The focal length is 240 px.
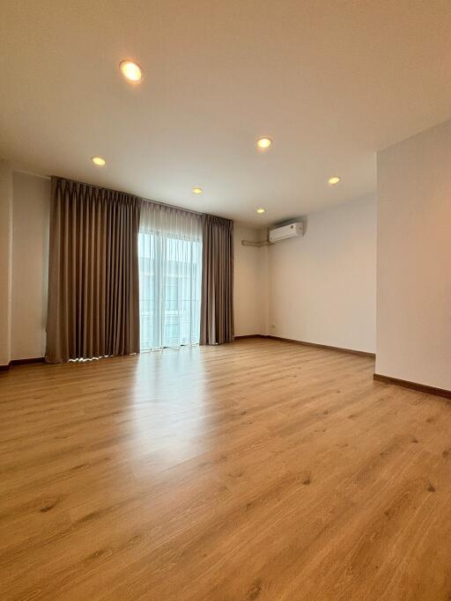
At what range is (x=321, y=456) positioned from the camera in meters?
1.35

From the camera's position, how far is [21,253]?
3.19 metres

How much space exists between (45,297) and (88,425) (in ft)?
8.14

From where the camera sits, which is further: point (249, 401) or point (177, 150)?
point (177, 150)

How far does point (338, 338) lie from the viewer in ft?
13.9

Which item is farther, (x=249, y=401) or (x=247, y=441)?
(x=249, y=401)

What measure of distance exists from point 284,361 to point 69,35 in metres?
3.75

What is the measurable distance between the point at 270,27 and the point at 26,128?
240 cm

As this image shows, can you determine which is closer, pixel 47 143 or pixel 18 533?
pixel 18 533

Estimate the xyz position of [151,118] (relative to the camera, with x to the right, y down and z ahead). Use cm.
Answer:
(-67, -165, 214)

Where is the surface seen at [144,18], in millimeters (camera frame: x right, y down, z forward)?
(-479, -1656, 1390)

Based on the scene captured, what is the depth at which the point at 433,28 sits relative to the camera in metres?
1.41

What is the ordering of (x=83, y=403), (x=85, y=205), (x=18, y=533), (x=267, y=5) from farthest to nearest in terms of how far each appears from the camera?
(x=85, y=205)
(x=83, y=403)
(x=267, y=5)
(x=18, y=533)

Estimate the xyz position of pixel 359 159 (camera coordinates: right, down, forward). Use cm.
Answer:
(158, -166, 279)

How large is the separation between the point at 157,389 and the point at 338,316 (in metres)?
3.34

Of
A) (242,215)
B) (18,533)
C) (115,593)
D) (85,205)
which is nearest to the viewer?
(115,593)

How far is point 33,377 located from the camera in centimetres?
271

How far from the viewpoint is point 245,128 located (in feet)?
7.38

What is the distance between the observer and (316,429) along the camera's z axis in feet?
5.33

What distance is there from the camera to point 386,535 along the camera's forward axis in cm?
90

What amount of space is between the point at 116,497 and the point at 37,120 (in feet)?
10.1

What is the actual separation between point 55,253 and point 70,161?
1.20m

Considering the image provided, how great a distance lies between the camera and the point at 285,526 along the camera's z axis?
93 centimetres
